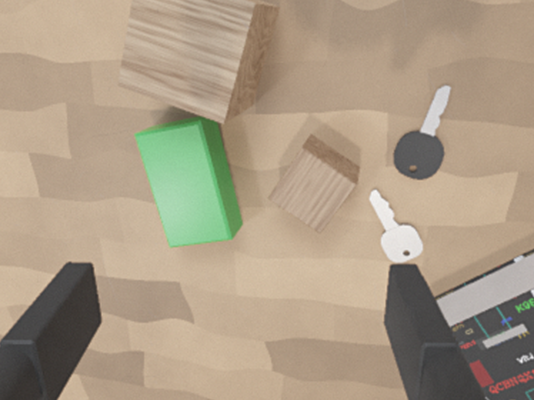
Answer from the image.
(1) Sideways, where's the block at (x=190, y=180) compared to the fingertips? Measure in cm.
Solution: left: 3.8 centimeters
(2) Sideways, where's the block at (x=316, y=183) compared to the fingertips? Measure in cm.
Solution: right: 2.6 centimeters
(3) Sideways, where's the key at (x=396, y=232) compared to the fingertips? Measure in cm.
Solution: right: 7.1 centimeters
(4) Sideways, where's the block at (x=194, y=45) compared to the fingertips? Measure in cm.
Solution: left: 2.7 centimeters
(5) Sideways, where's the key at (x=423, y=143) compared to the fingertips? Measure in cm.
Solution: right: 8.1 centimeters
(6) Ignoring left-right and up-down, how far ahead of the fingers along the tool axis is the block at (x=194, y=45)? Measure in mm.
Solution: 109 millimeters
